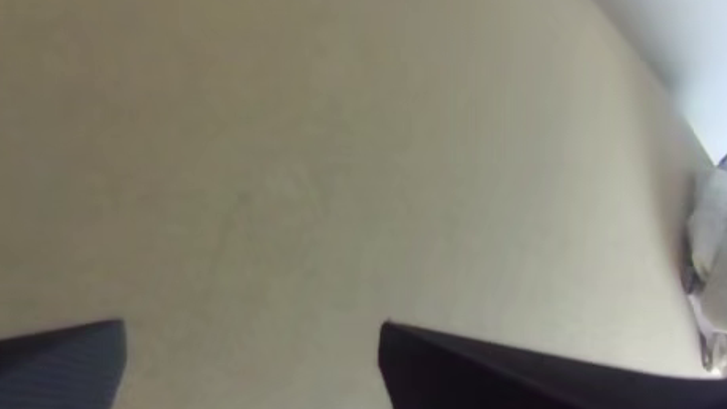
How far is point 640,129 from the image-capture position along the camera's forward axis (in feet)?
1.868

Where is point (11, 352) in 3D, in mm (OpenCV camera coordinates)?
(-48, 21, 62)

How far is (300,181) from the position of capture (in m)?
0.264

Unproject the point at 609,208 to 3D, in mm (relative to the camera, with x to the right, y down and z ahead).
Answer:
(235, 4, 482)

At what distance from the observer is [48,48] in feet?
0.629

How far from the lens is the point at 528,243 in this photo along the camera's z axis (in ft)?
1.256

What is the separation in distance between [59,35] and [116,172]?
65 millimetres

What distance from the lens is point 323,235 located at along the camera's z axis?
0.881ft

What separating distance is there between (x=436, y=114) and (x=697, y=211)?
1.728 feet

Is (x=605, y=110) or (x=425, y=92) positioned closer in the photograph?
(x=425, y=92)

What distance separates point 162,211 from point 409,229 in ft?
0.466

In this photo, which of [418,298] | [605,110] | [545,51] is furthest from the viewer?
[605,110]

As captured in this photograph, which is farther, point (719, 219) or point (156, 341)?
point (719, 219)

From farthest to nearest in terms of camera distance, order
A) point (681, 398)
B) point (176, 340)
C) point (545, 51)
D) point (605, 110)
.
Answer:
point (605, 110)
point (545, 51)
point (176, 340)
point (681, 398)

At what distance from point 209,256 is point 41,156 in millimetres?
83

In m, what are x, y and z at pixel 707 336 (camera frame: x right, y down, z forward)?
(0.506, 0.185, 0.660)

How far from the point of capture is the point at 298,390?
0.817 ft

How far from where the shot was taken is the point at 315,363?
0.257 metres

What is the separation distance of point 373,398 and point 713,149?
3.435ft

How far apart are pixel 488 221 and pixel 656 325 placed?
343 mm

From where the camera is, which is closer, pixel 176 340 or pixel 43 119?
pixel 43 119

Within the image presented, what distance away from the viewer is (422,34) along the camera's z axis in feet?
1.111

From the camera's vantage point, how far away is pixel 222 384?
8.85 inches
